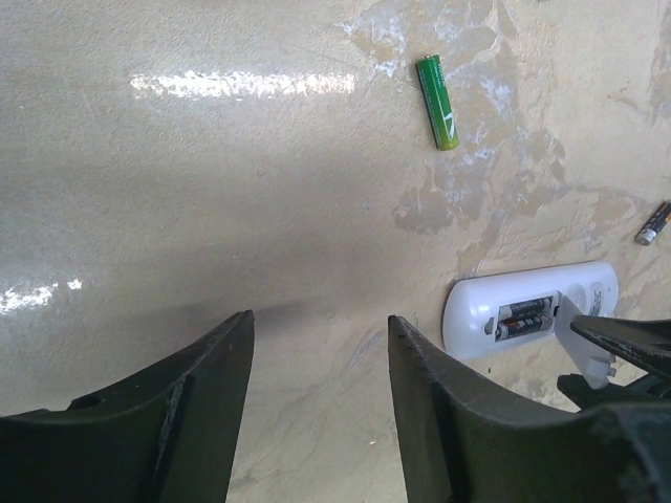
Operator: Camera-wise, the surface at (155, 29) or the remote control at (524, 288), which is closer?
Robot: The surface at (155, 29).
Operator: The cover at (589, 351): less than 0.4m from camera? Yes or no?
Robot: Yes.
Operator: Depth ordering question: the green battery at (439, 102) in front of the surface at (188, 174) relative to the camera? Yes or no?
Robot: No.
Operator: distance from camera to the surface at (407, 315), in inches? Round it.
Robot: 9in.
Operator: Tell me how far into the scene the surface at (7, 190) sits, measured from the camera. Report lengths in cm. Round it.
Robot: 13cm.
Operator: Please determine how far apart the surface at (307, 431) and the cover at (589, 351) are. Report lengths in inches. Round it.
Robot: 6in.
